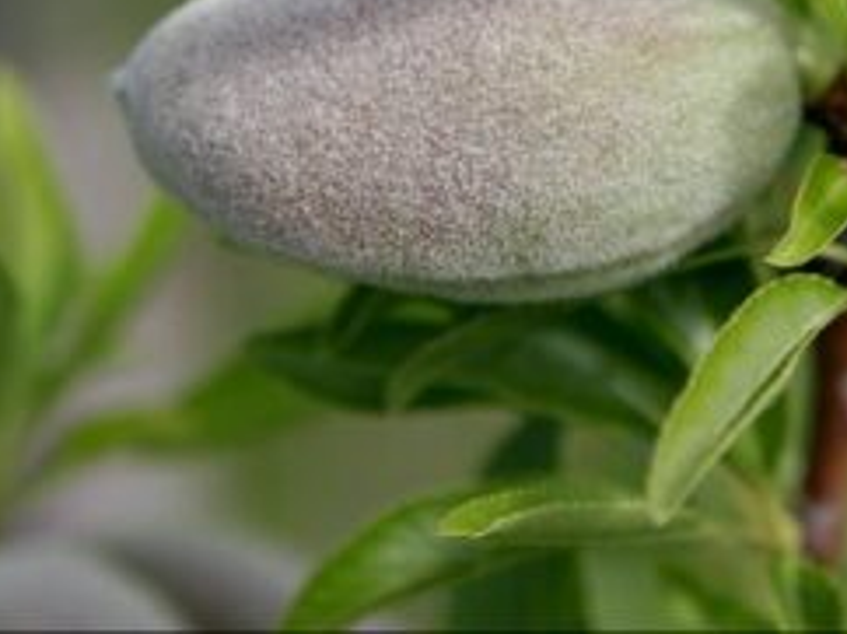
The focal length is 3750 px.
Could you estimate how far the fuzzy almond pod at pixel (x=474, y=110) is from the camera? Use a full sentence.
The picture puts the fuzzy almond pod at pixel (x=474, y=110) at a depth of 176 mm.
